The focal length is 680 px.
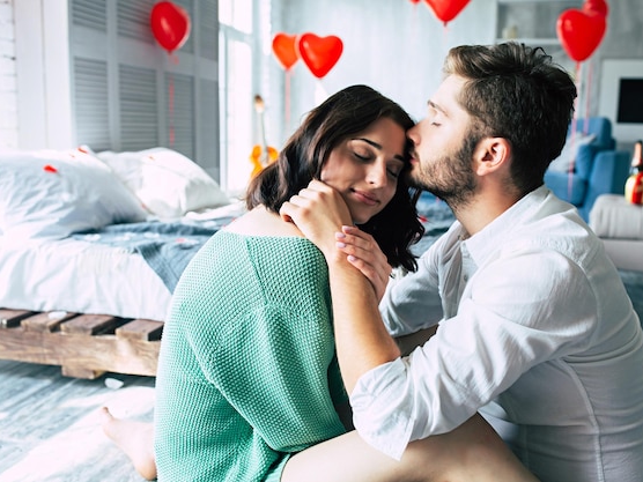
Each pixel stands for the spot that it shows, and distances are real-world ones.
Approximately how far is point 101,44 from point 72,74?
314 mm

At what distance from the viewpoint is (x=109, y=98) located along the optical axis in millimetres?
3669

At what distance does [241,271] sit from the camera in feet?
3.67

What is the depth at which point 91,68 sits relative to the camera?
11.5ft

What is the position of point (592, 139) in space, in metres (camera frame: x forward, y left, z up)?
(5.61, -2.26, 0.85)

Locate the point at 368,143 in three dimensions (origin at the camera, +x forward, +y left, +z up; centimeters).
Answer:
(128, -9, 18)

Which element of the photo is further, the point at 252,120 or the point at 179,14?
the point at 252,120

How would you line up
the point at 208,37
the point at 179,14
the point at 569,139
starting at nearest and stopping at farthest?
the point at 179,14
the point at 208,37
the point at 569,139

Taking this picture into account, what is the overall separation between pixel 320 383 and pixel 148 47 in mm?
3359

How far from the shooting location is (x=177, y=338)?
46.8 inches

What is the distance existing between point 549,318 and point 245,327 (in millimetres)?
476

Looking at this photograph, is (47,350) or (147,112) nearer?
(47,350)

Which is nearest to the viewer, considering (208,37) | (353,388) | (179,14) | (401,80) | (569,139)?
(353,388)

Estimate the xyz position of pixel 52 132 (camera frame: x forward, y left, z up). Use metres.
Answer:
(3.39, 1.33, 0.54)

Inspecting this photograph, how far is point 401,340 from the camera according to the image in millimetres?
1589

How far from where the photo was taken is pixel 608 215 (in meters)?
3.77

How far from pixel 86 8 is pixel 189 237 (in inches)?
61.8

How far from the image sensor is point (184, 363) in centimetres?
119

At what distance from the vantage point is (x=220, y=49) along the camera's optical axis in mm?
5729

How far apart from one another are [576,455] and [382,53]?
6527 millimetres

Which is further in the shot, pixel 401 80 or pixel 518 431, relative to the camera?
pixel 401 80

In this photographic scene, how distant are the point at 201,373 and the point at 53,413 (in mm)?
1182

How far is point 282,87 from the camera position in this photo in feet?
23.9
